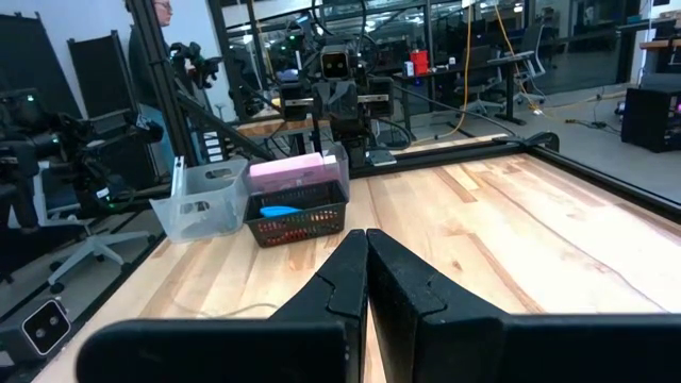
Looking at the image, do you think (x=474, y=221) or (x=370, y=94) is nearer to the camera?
(x=474, y=221)

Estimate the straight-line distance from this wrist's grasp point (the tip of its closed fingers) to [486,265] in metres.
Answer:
0.337

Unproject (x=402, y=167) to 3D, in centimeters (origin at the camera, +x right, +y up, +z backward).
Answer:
(13.9, 4.6, -75.0)

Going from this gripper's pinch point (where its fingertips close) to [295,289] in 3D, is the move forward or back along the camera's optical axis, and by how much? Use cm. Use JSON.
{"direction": "forward", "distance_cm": 30.1}

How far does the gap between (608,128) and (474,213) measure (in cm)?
377.5

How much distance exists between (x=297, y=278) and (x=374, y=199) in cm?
25.0

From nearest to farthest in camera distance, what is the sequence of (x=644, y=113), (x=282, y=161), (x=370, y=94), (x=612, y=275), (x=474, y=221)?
(x=612, y=275) < (x=474, y=221) < (x=370, y=94) < (x=282, y=161) < (x=644, y=113)

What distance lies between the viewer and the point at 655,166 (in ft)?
7.823

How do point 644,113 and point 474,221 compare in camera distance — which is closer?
point 474,221

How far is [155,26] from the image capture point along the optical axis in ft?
2.169

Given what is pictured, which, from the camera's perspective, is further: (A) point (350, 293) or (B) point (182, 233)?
(B) point (182, 233)

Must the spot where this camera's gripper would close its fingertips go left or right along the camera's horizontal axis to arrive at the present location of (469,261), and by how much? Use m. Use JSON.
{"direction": "right", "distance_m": 0.145}

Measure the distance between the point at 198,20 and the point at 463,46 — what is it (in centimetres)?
303.4

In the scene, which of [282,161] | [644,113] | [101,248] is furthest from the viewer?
[644,113]

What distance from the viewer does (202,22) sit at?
3.546 metres

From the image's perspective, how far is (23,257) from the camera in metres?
2.589

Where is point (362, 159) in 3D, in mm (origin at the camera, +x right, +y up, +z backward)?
(51, 64, -747)

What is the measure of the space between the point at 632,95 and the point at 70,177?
364.2cm

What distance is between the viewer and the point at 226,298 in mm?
416

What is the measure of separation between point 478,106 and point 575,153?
1955mm

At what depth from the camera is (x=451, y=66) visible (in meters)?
3.845

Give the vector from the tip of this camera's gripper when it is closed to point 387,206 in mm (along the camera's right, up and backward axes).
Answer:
(74, -13, -485)

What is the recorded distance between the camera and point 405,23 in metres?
4.097

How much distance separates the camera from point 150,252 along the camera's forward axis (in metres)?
0.569

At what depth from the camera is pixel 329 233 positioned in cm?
52.6

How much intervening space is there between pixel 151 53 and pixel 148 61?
0.016 m

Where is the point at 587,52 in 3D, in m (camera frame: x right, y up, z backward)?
(3.422, 1.866, -4.700)
